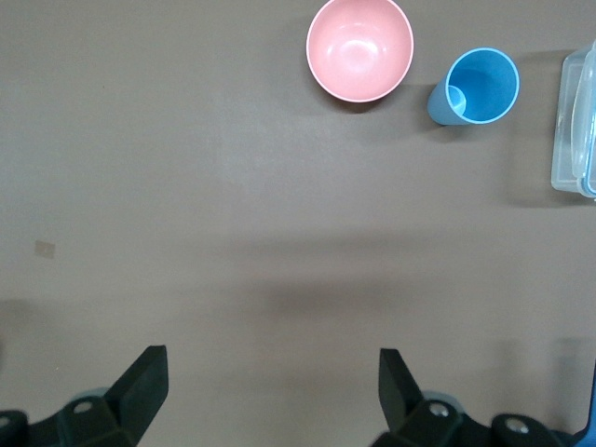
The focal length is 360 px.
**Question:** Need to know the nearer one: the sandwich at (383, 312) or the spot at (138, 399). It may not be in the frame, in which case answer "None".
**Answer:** None

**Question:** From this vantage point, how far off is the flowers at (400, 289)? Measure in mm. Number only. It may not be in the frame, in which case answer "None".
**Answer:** None

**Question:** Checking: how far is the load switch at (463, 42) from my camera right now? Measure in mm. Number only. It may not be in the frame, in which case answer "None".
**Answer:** None

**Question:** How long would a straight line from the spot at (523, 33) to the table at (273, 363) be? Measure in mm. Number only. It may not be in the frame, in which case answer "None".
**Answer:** 603

